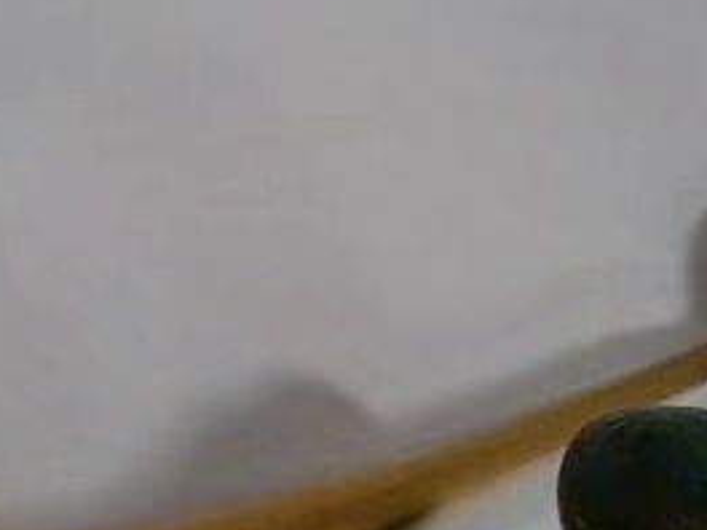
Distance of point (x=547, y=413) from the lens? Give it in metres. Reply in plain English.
0.134m from the camera.
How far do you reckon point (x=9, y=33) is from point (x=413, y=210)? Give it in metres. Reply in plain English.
They're about 0.057m apart.
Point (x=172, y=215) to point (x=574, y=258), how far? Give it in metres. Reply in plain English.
0.054m
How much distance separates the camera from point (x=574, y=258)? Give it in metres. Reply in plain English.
About 0.150m from the camera.
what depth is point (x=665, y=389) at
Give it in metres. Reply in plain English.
Close to 0.144m.
